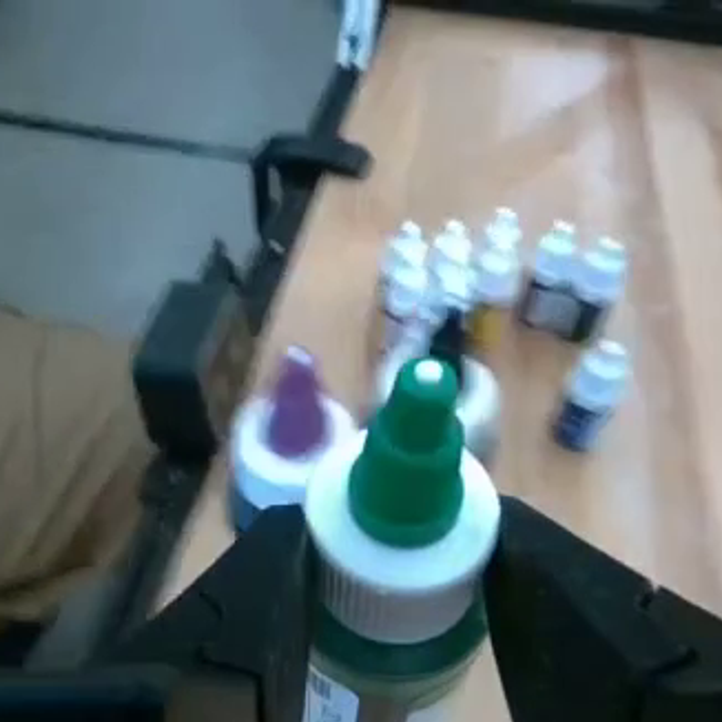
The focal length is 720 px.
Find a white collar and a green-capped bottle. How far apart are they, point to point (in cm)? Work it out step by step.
White collar: pixel (395, 592), depth ≈ 8.8 cm
Green-capped bottle: pixel (404, 532), depth ≈ 8.9 cm
Gap in the image plane ≈ 0.7 cm
Depth gap = 8.9 − 8.8 = 0.1 cm
Straight-line distance = √(gap in the image plane² + depth gap²) = √(0.7² + 0.1²) = 0.7 cm
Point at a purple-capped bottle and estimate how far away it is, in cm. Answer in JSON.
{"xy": [286, 421], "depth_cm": 14.8}
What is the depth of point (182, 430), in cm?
25.2
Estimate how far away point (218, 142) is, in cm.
190.6
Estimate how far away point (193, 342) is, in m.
0.24
